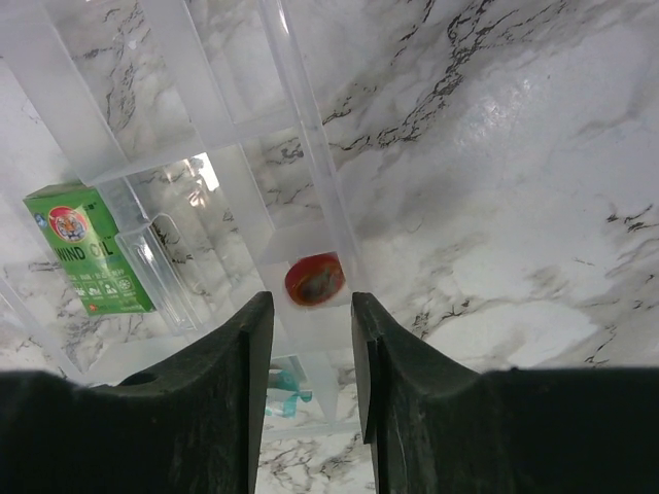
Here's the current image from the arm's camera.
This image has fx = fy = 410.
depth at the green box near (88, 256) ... 15.9 centimetres
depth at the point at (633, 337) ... 18.2 centimetres
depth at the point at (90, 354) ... 22.5 centimetres
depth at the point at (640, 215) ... 15.3 centimetres
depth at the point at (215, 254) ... 18.2 centimetres
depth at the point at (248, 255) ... 18.0 centimetres
